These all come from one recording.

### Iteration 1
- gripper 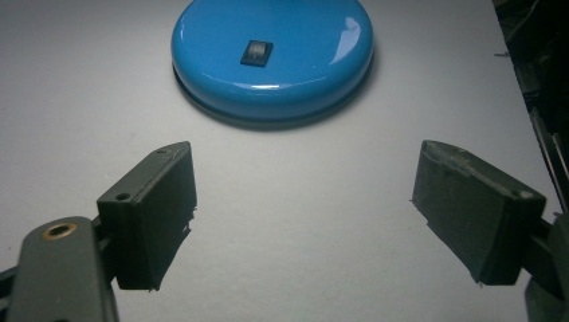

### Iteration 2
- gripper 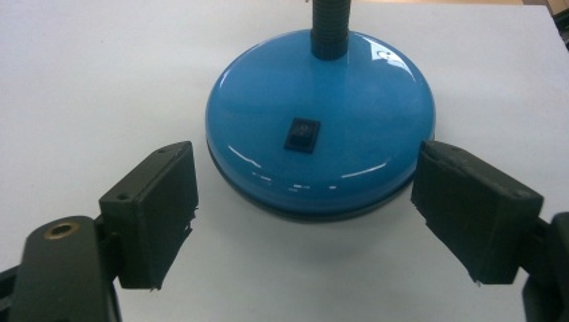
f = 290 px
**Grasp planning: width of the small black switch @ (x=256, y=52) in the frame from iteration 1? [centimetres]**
1.5

